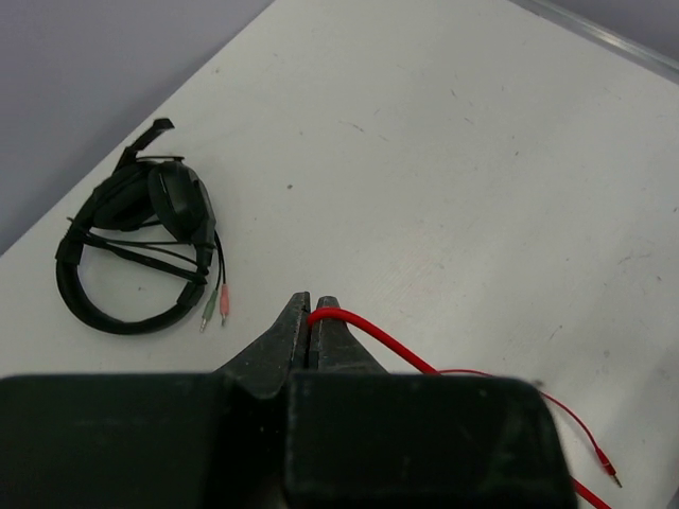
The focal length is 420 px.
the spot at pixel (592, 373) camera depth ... 40 centimetres
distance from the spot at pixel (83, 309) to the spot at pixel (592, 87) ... 64 centimetres
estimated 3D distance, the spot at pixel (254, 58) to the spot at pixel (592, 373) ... 55 centimetres
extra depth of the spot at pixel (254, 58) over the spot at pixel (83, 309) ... 12 centimetres
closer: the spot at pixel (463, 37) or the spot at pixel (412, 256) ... The spot at pixel (412, 256)
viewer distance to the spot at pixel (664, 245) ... 43 centimetres
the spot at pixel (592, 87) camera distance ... 50 centimetres
